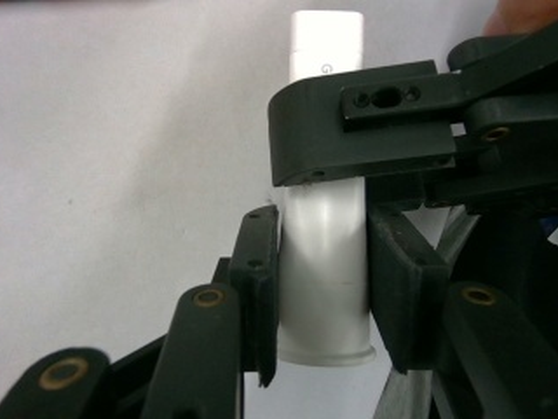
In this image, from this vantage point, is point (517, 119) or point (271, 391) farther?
point (271, 391)

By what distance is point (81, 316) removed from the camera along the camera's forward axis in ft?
0.45

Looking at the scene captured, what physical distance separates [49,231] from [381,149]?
12.3 cm

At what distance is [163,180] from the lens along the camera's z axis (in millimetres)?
148

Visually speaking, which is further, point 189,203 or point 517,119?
point 189,203

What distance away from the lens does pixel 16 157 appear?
0.14m

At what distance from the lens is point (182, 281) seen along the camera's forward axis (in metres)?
0.14

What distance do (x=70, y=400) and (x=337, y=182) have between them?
0.198 ft

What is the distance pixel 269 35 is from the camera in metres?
0.17

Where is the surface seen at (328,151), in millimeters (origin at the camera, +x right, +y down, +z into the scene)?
(9, -11, 70)

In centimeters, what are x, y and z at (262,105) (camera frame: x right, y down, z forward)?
(-0.7, -4.4, 16.2)

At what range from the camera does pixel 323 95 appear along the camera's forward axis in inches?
2.87

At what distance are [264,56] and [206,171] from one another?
58mm

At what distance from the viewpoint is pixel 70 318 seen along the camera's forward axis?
0.14m

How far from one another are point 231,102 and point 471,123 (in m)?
0.11

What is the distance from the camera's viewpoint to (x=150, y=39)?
0.15 meters

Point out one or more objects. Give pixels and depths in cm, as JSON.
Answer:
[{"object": "white tube", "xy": [325, 262], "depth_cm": 8.0}]
